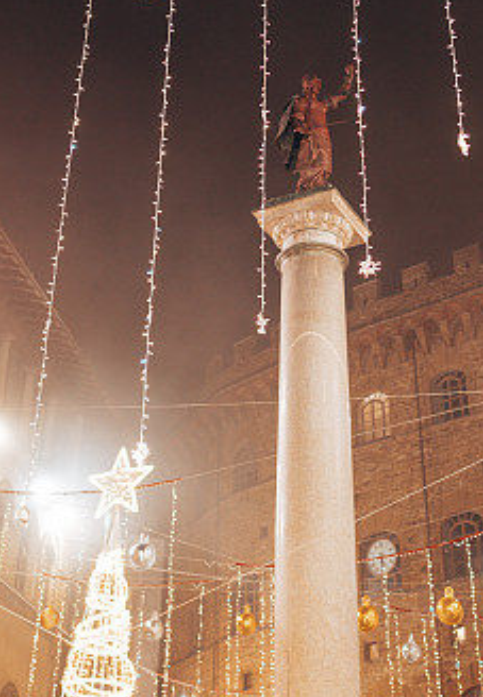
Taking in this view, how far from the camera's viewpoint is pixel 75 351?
28.9m

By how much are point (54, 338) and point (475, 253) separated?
36.8 feet

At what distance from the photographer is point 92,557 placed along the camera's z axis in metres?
29.2

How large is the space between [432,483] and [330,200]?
53.9 feet

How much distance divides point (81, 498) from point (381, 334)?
8791 mm

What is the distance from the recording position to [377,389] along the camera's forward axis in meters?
28.6

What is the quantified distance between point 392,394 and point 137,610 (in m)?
9.20

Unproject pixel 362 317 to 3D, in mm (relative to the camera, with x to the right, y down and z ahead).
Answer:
(3318, -889, 29091)

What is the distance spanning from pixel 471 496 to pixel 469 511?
34cm

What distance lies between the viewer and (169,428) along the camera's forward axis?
109 feet

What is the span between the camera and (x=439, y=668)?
80.7ft

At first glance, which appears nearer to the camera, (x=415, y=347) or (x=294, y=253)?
(x=294, y=253)

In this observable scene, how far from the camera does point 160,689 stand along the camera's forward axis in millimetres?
30466

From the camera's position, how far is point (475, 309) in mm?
27367

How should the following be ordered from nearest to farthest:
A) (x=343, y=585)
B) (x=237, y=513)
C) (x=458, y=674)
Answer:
(x=343, y=585) → (x=458, y=674) → (x=237, y=513)

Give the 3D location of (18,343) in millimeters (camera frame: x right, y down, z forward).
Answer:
(-5565, -225, 27230)

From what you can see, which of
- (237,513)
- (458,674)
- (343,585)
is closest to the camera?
(343,585)

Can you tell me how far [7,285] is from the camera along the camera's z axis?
26227 mm

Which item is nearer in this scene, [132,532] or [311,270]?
[311,270]

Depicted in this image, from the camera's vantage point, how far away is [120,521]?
14684 millimetres

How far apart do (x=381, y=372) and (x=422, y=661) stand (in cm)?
729

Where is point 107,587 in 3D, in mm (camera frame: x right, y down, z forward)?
(-1629, 2864, 13899)

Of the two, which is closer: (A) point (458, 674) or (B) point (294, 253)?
(B) point (294, 253)
